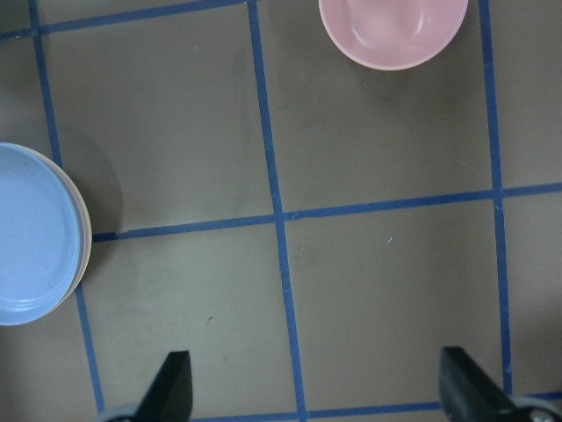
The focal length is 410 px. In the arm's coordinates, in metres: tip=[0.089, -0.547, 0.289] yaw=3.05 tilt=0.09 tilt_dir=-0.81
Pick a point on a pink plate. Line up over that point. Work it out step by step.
Pink plate: pixel (383, 34)
Where the gripper would land: (313, 248)
Offset right in the picture ≈ 0.076 m
Offset up in the picture ≈ 0.225 m
Picture right, in the arm's axes = (cos(yaw), sin(yaw)) = (cos(3.05), sin(3.05)) = (-0.996, 0.091)
Picture up, in the arm's axes = (-sin(yaw), cos(yaw)) = (-0.091, -0.996)
Move = offset right * picture right + offset up * picture up = 0.076 * (-0.996, 0.091) + 0.225 * (-0.091, -0.996) = (-0.096, -0.217) m
Target = tip + move = (0.089, -0.547) + (-0.096, -0.217) = (-0.007, -0.764) m
Length of the move = sqrt((-0.096)^2 + (-0.217)^2) = 0.237 m
Lined up already (within 0.02 m)? 0.237 >= 0.02, so no
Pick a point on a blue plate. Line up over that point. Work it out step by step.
Blue plate: pixel (41, 236)
Where the gripper would land: (313, 248)
Offset right in the picture ≈ -0.313 m
Offset up in the picture ≈ 0.017 m
Picture right, in the arm's axes = (cos(yaw), sin(yaw)) = (cos(3.05), sin(3.05)) = (-0.996, 0.091)
Picture up, in the arm's axes = (-sin(yaw), cos(yaw)) = (-0.091, -0.996)
Move = offset right * picture right + offset up * picture up = -0.313 * (-0.996, 0.091) + 0.017 * (-0.091, -0.996) = (0.310, -0.045) m
Target = tip + move = (0.089, -0.547) + (0.310, -0.045) = (0.399, -0.592) m
Length of the move = sqrt(0.310^2 + (-0.045)^2) = 0.313 m
Lined up already (within 0.02 m)? 0.313 >= 0.02, so no
